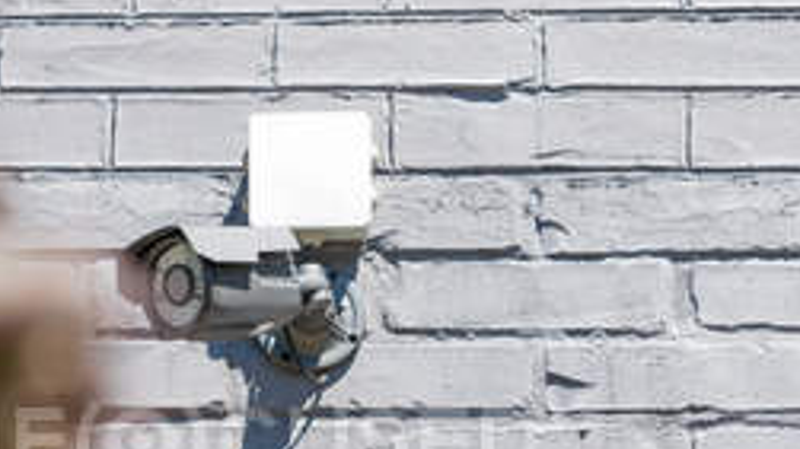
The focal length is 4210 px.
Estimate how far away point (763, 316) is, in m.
2.792
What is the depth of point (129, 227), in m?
2.823
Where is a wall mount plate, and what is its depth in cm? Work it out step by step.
Pixel: (310, 173)
Edge pixels: (266, 113), (361, 240)
Apparent span = sqrt((361 - 266)**2 + (240 - 113)**2) = 159 px
Real span ~ 10.5 cm
Depth = focal length * real span / apparent span = 4210 * 10.5 / 159 = 278.0 cm
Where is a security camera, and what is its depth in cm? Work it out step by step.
Pixel: (275, 249)
Edge pixels: (211, 339), (364, 119)
Apparent span = sqrt((364 - 211)**2 + (339 - 119)**2) = 268 px
Real span ~ 17.5 cm
Depth = focal length * real span / apparent span = 4210 * 17.5 / 268 = 274.9 cm
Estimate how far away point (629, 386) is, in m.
2.791
